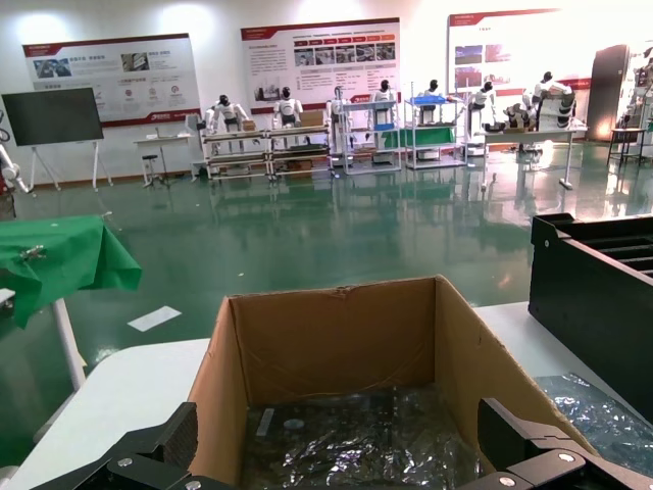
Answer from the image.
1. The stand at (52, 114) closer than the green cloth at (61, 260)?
no
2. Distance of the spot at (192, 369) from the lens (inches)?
22.6
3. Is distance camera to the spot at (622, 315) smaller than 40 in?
yes
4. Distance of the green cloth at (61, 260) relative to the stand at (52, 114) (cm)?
653.4
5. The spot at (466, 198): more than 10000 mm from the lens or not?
no
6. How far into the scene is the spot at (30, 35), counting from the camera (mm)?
6399
